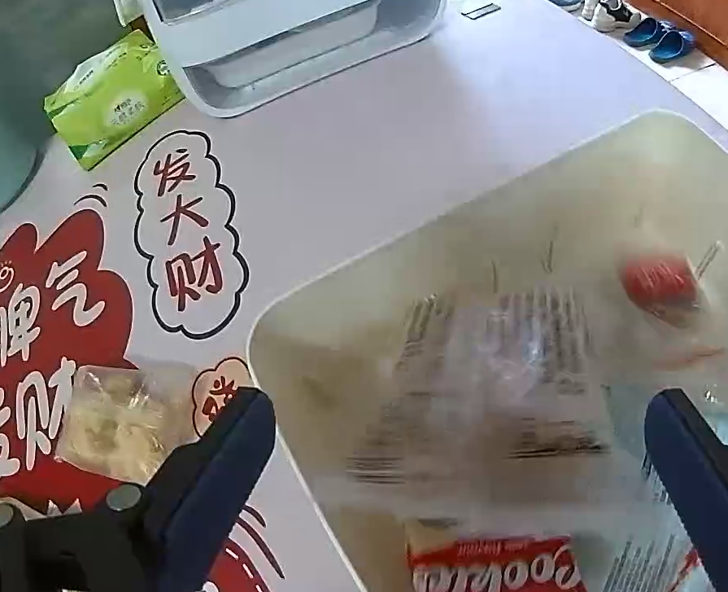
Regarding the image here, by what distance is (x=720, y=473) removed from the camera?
0.07 meters

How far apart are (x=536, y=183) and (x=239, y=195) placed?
0.22 meters

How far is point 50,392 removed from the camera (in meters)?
0.30

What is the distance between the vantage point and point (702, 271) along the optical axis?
23.5cm

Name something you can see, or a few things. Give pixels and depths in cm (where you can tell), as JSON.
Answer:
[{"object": "green tissue pack", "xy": [111, 98], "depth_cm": 37.9}, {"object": "small red snack", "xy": [657, 277], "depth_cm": 22.7}, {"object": "clear printed wrapper", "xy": [490, 374]}, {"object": "cream bin", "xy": [327, 309], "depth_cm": 20.5}, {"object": "red table mat", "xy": [10, 358]}]

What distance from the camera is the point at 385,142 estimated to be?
0.34m

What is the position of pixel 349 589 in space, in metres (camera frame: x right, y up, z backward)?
(-0.012, -0.138, -0.209)

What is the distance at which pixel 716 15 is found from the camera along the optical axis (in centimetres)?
115.2

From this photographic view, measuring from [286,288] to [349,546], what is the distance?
0.18m

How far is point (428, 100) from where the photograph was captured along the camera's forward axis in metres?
0.36

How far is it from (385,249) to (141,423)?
16.4 cm

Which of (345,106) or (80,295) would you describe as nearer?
(80,295)

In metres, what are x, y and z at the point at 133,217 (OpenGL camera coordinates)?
(-0.184, 0.058, -0.363)

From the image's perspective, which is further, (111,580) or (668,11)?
(668,11)

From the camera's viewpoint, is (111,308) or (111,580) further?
(111,308)

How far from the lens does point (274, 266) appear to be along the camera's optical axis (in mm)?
309

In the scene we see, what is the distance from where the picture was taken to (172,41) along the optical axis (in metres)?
0.31

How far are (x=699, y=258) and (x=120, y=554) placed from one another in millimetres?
287
